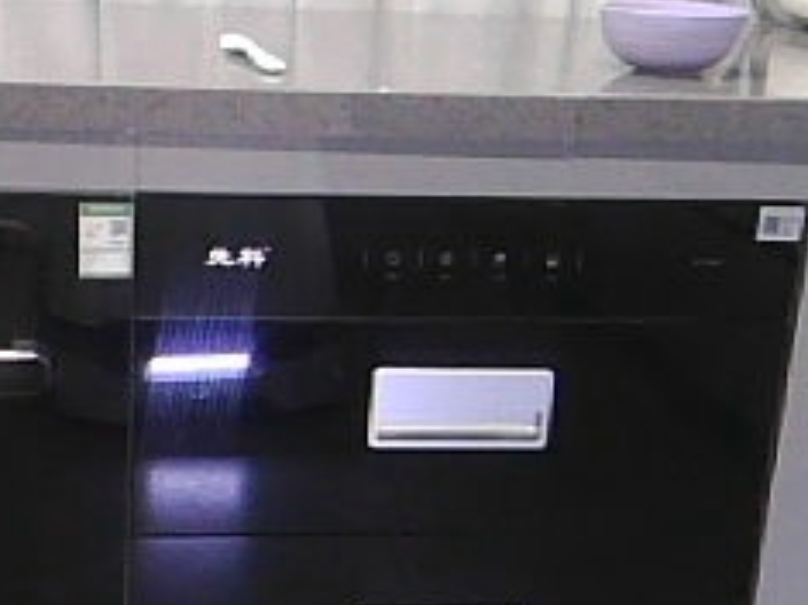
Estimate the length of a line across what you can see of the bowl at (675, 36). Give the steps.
Physical span ≈ 11.8 cm
Edges: (603, 36), (740, 36)
Span in the image = 740 − 603 = 137 px
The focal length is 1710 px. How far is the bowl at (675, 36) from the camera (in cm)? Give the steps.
Depth = focal length × physical span / span in the image = 1710 × 11.8 / 137 = 147.3 cm
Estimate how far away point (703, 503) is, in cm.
157.3
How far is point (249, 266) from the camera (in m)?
1.450
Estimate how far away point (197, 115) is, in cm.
138.9
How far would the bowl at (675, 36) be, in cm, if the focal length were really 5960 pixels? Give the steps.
Depth = focal length × physical span / span in the image = 5960 × 11.8 / 137 = 513.3 cm
